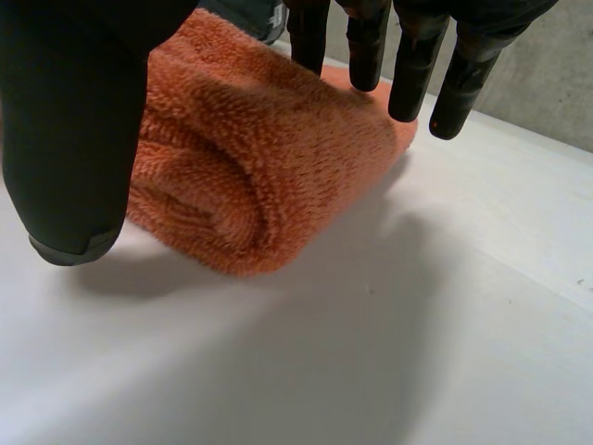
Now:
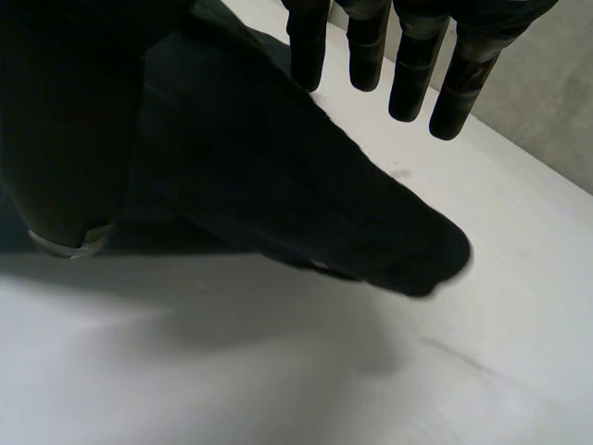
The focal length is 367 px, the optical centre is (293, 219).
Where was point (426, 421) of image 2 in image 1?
out of view
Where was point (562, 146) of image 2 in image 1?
[526, 105]
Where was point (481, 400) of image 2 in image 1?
out of view
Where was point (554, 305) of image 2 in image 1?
out of view
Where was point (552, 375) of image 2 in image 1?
out of view
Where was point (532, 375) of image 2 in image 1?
out of view
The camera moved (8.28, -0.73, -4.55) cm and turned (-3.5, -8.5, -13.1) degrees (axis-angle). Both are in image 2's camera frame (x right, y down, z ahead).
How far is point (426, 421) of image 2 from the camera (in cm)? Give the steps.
In image 1: out of view, so can't triangulate
Depth by eye: about 16.1 cm
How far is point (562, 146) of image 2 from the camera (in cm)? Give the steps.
In image 1: (526, 105)
Lens distortion: small
Without the rotation = (526, 105) rotated by (3.5, 8.5, 13.1) degrees = (643, 135)
Disparity in x = 643 - 562 = 81 px
Pixels from centre = 643 - 293 = 350 px
Depth = (focal length * move right - pixels from centre * move ahead) / disparity = (367 * 8.28 - 350 * (-4.55)) / 81 = (3038.76 - (-1592.5)) / 81 = 4631.26 / 81 = 57.2 cm
